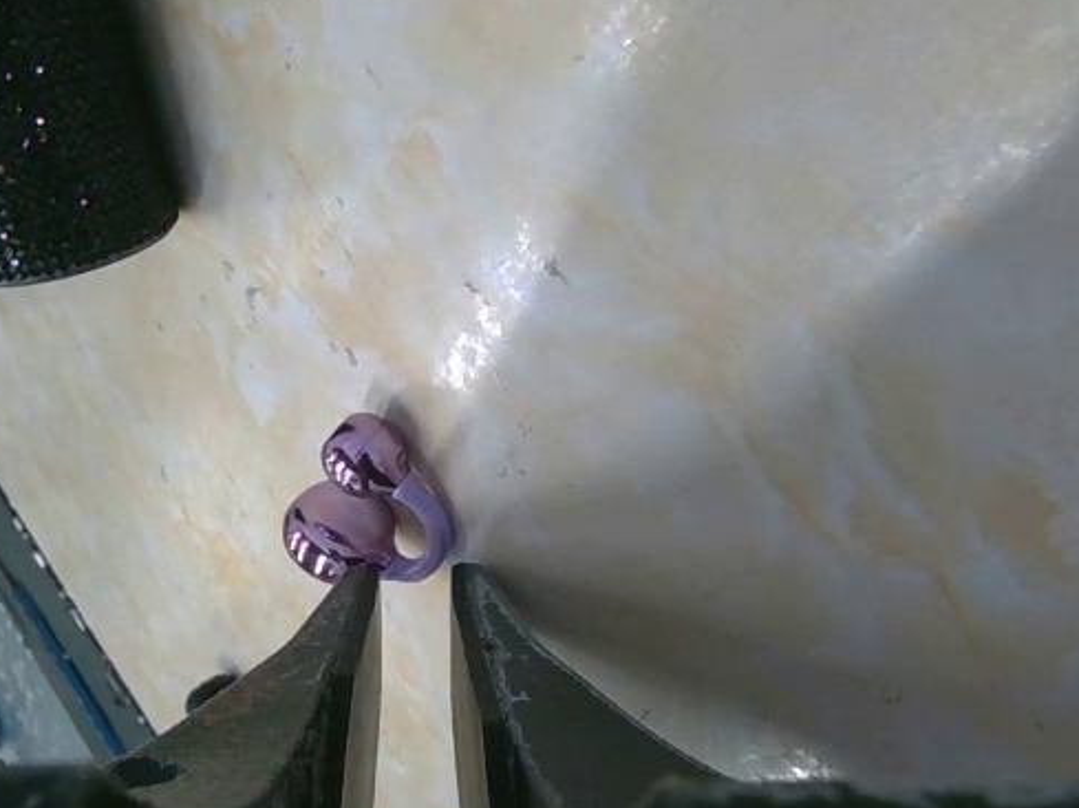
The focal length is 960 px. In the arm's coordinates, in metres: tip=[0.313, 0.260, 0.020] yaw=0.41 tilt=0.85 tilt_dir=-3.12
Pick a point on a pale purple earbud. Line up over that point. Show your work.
Pale purple earbud: at (365, 522)
Going straight down, the gripper lands at: (429, 575)
Gap right in the image ≈ -0.008 m
Gap up in the image ≈ 0.008 m
Image right, in the arm's axes = (cos(yaw), sin(yaw)) = (cos(0.41), sin(0.41)) = (0.917, 0.399)
Image up, in the arm's axes = (-sin(yaw), cos(yaw)) = (-0.399, 0.917)
Move = gap right × image right + gap up × image up = -0.008 × (0.917, 0.399) + 0.008 × (-0.399, 0.917) = (-0.011, 0.004) m
Goal = tip + move = (0.313, 0.260) + (-0.011, 0.004) = (0.302, 0.264) m
Distance to move = √((-0.011)² + 0.004²) = 0.012 m
Lined up already (within 0.02 m)? 0.012 < 0.02, so yes
